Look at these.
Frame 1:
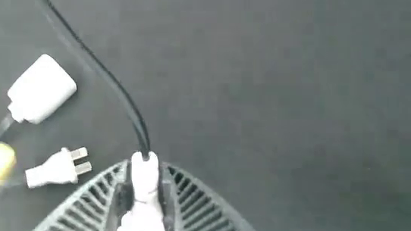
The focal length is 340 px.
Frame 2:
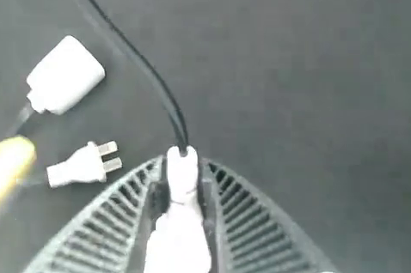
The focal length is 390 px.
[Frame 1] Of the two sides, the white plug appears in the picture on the left.
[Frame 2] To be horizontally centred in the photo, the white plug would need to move right.
